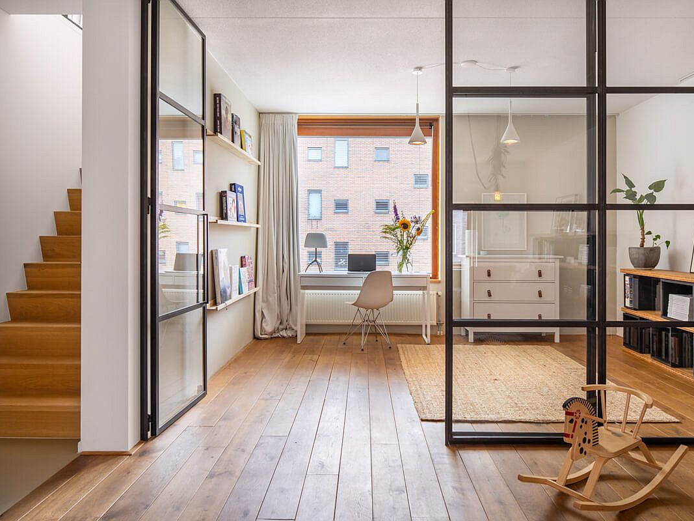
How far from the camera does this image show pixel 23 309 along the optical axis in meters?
3.47

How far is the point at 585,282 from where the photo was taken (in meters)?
2.78

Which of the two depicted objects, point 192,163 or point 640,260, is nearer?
point 640,260

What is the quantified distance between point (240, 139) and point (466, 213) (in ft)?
9.32

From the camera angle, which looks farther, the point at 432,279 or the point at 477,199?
the point at 432,279

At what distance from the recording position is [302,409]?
3.30 meters

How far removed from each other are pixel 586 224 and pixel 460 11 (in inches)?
53.2

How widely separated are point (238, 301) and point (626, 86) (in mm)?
3759

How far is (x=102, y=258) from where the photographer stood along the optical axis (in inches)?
103

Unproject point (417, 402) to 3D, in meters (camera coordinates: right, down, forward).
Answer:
(0.48, 0.97, 3.43)

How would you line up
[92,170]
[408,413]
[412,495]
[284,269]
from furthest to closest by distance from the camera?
1. [284,269]
2. [408,413]
3. [92,170]
4. [412,495]

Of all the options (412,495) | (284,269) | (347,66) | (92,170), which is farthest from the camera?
(284,269)

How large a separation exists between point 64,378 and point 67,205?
1817 mm

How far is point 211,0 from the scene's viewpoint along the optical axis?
318 cm

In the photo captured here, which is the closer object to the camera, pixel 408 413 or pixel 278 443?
pixel 278 443

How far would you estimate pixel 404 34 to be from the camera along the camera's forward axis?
11.9 ft

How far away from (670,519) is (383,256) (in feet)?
14.7

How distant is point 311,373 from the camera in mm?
4243

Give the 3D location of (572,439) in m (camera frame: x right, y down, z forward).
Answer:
(0.92, 0.73, 2.05)

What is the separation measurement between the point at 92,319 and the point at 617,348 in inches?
111

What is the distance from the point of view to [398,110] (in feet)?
19.1

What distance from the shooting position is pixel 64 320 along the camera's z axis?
3426 millimetres

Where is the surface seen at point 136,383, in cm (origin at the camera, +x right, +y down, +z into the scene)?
(-112, 66, 269)
